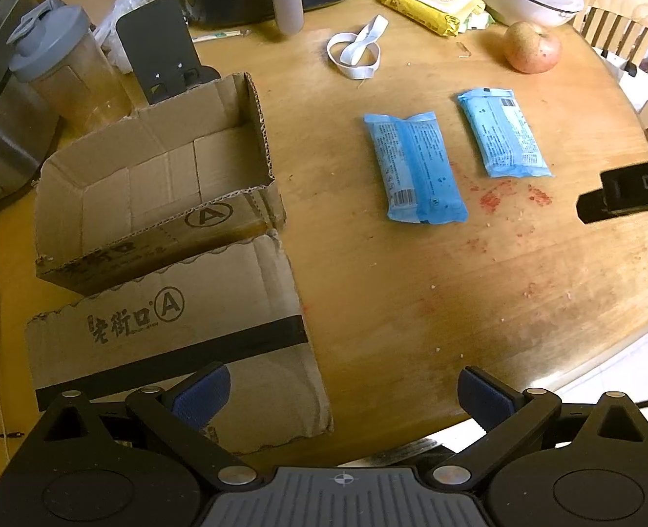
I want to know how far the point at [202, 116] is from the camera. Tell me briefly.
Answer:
Roughly 13.1 inches from the viewpoint.
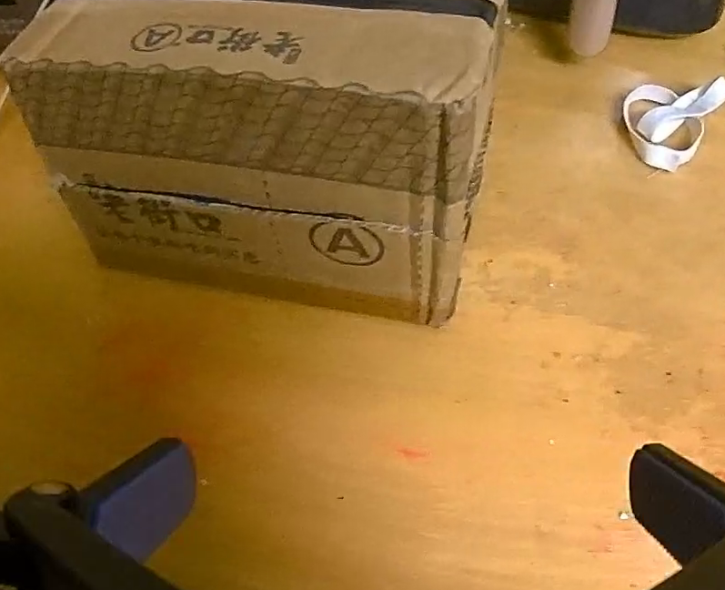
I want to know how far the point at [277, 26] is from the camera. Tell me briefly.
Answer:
Roughly 10.9 inches from the viewpoint.
